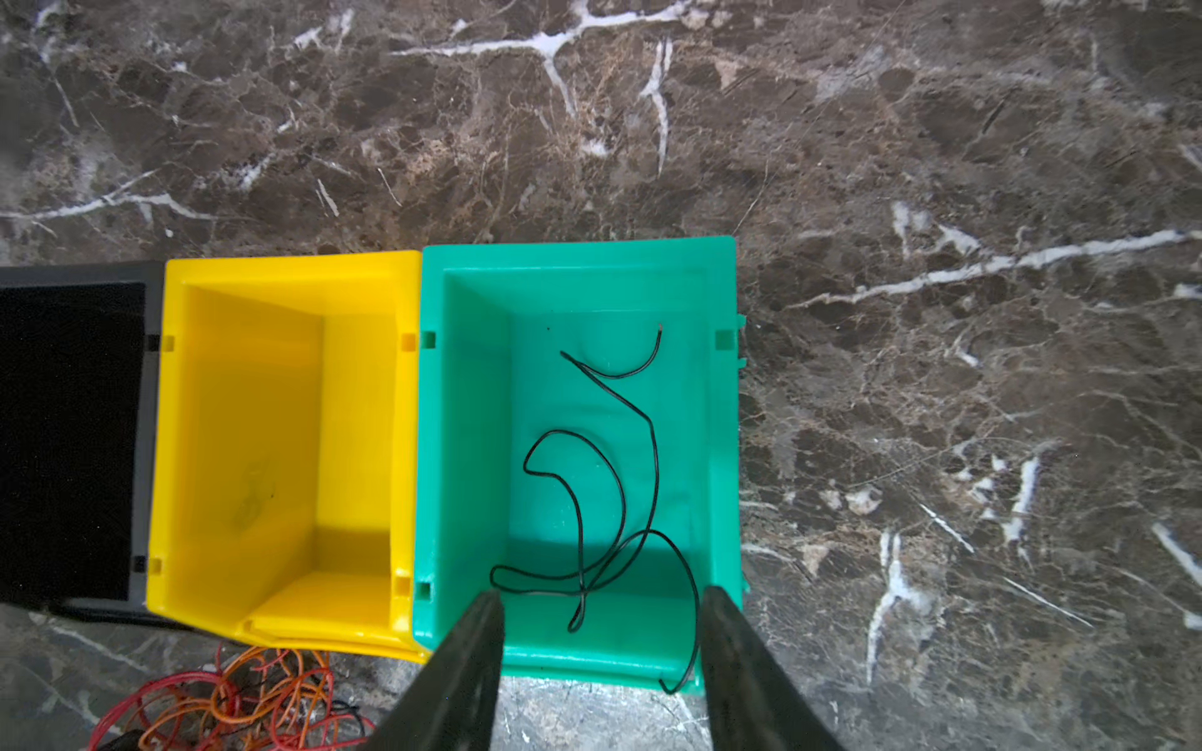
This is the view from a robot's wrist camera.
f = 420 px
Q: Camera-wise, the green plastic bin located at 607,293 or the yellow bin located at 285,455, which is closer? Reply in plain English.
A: Looking at the green plastic bin located at 607,293 and the yellow bin located at 285,455, what sits nearer the lens is the green plastic bin.
